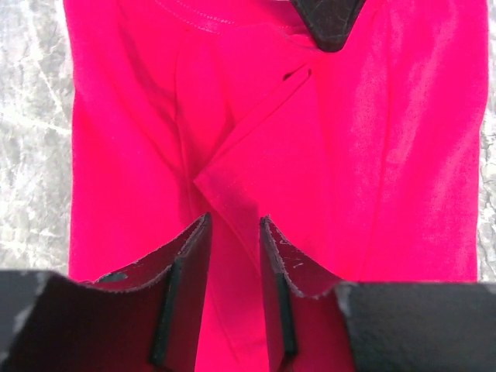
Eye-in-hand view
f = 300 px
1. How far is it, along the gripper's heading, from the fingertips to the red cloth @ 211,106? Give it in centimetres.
7.1 cm.
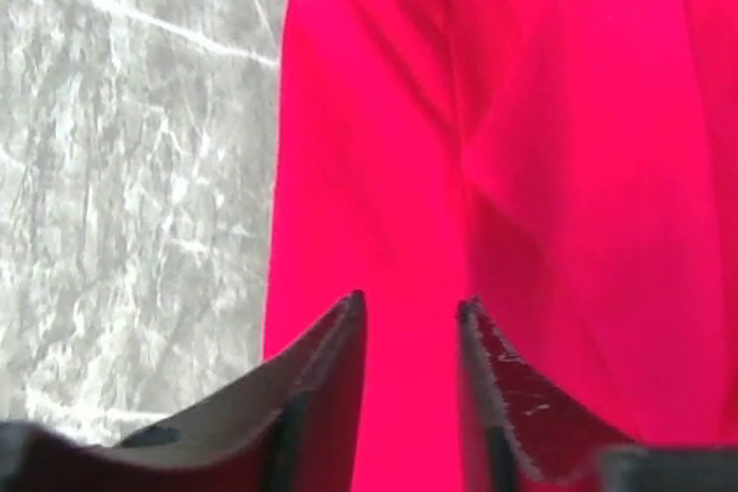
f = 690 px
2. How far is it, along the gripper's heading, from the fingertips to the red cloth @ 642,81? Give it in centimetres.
7.9 cm.
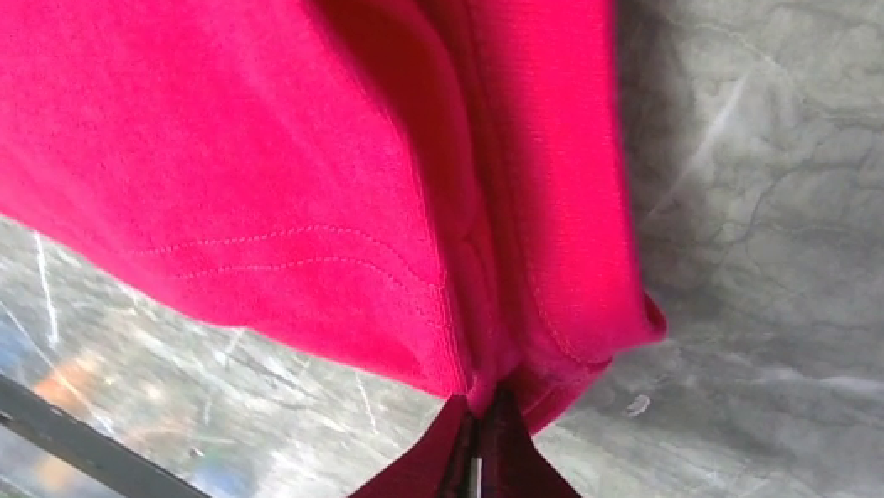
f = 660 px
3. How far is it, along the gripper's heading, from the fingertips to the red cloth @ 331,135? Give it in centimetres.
0.7 cm.
